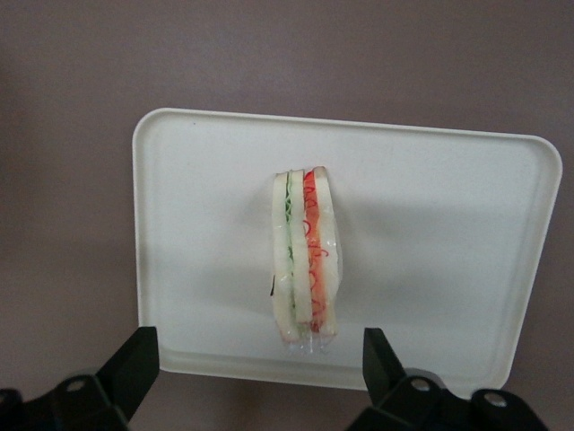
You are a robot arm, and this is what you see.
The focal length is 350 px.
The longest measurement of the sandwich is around 14.4 cm.
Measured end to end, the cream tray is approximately 38.2 cm.
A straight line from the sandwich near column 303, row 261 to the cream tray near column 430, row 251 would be 14.5 cm long.
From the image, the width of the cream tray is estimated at 26.8 cm.
